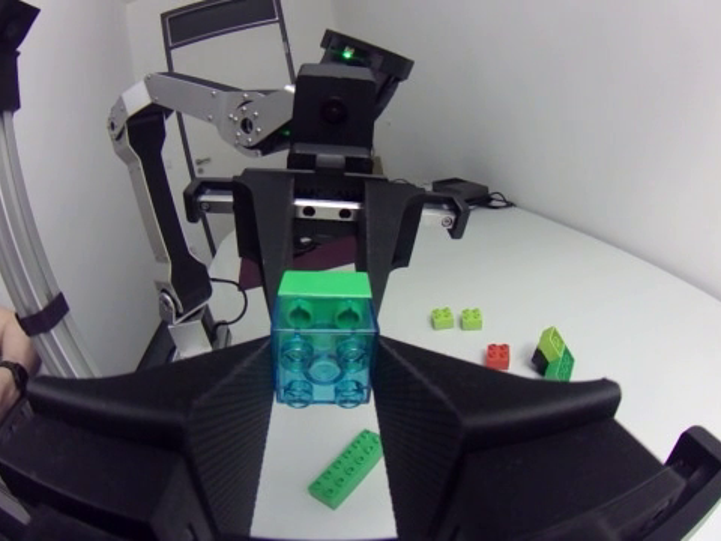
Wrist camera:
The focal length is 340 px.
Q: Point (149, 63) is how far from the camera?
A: about 201.6 cm
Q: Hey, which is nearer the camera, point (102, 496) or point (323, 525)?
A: point (102, 496)
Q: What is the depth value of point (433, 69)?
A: about 124.5 cm
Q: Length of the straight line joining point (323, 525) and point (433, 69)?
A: about 150.6 cm
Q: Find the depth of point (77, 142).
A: about 127.6 cm
